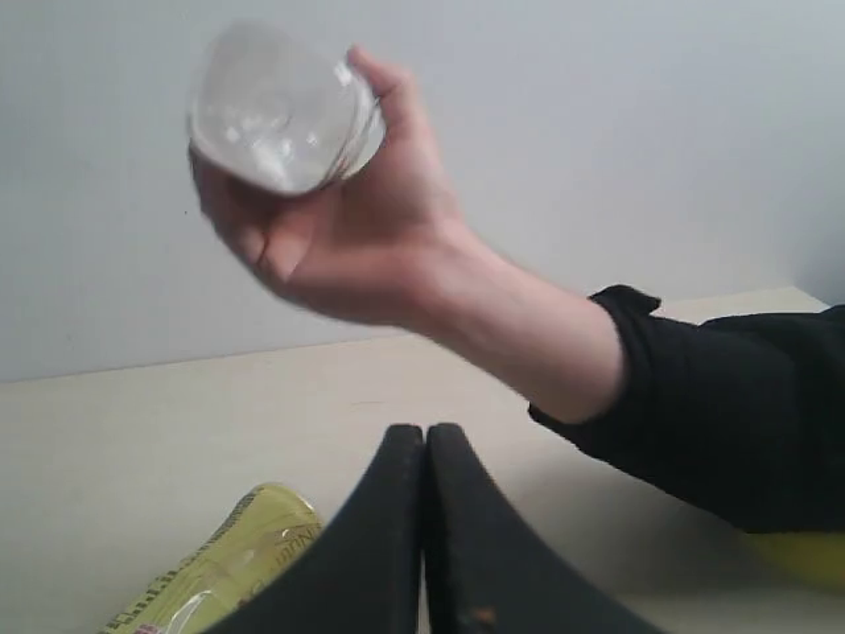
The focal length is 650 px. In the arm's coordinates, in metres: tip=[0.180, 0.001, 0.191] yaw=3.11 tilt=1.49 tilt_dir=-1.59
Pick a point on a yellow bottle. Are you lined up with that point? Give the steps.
Yellow bottle: at (239, 563)
Spot straight below the gripper: below the picture
Offset right in the picture ≈ -0.118 m
Offset up in the picture ≈ 0.157 m
Picture right, in the arm's axes = (cos(yaw), sin(yaw)) = (cos(3.11), sin(3.11)) = (-1.000, 0.032)
Picture up, in the arm's axes = (-sin(yaw), cos(yaw)) = (-0.032, -1.000)
Move = offset right · picture right + offset up · picture up = -0.118 · (-1.000, 0.032) + 0.157 · (-0.032, -1.000) = (0.113, -0.161) m
New position = tip + move = (0.180, 0.001) + (0.113, -0.161) = (0.293, -0.160) m
Length of the move = √(0.113² + (-0.161)²) = 0.197 m
Lined up (within 0.02 m)? 0.197 ≥ 0.02, so no
